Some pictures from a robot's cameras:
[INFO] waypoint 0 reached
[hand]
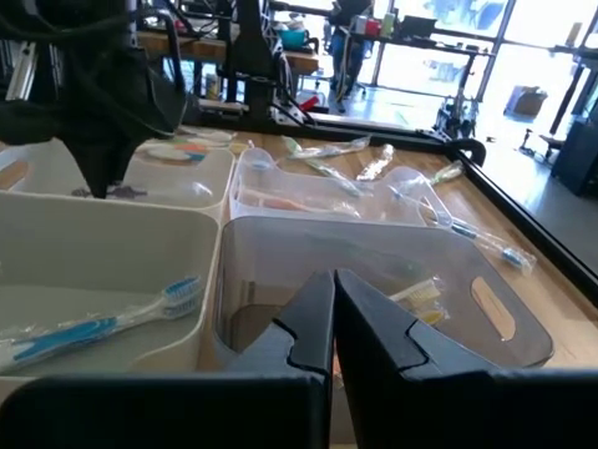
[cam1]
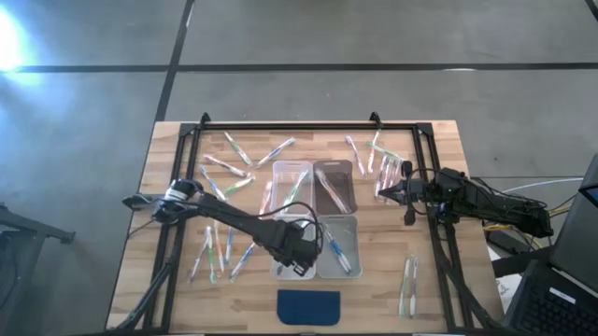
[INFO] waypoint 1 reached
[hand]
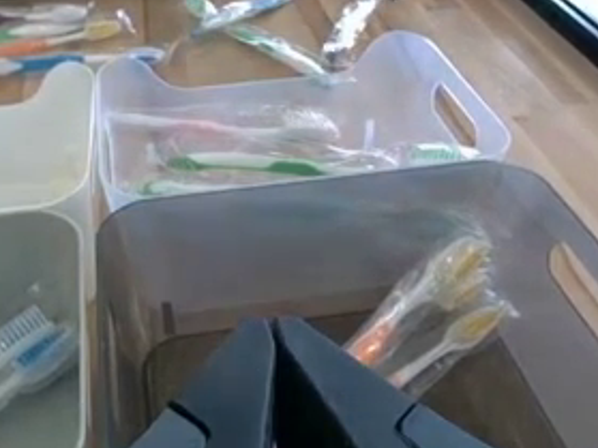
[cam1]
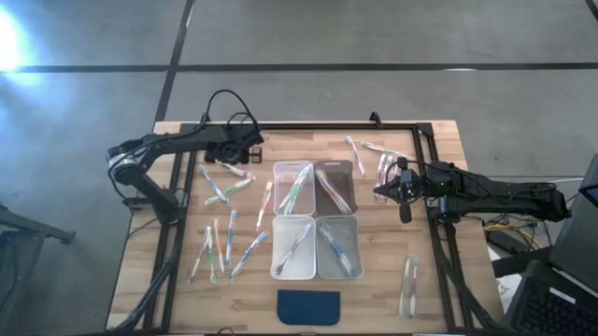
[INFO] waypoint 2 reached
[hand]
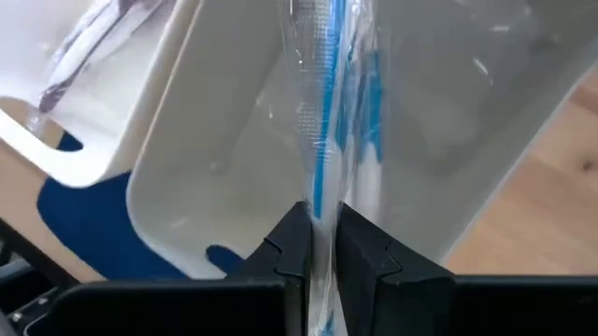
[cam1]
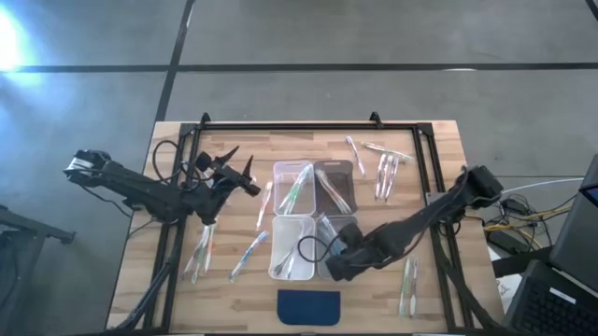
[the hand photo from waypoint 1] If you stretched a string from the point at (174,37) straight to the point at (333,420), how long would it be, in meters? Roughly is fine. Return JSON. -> {"estimate_m": 0.6}
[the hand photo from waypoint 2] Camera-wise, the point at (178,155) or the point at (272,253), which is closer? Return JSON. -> {"estimate": "point at (272,253)"}
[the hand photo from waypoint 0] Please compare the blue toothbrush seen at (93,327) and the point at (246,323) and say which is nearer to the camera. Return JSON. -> {"estimate": "blue toothbrush seen at (93,327)"}
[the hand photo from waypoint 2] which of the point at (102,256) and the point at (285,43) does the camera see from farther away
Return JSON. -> {"estimate": "point at (102,256)"}
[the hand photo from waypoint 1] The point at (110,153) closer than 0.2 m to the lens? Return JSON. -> {"estimate": false}
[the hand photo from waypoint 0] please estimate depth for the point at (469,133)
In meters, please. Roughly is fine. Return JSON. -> {"estimate_m": 3.1}
